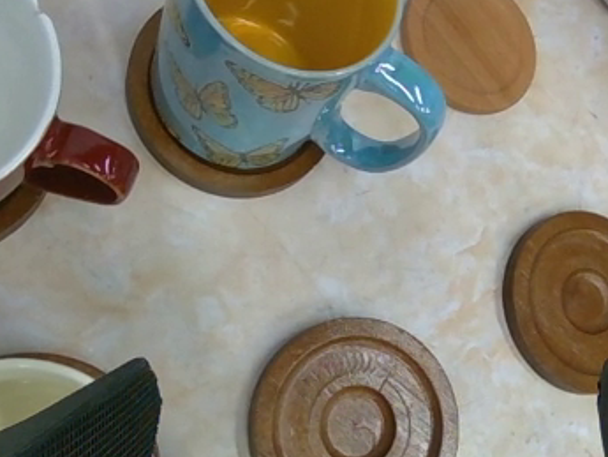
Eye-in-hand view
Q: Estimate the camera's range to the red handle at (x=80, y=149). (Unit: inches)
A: Approximately 11.7 inches.
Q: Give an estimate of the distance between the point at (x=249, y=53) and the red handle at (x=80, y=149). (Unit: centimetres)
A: Approximately 7.4 centimetres.
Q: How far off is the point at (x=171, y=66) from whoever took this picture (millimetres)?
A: Approximately 333 millimetres.
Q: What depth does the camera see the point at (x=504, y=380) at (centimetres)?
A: Approximately 41.5 centimetres.
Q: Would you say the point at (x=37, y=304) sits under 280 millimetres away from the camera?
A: No.
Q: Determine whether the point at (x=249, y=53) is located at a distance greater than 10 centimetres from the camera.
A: Yes.
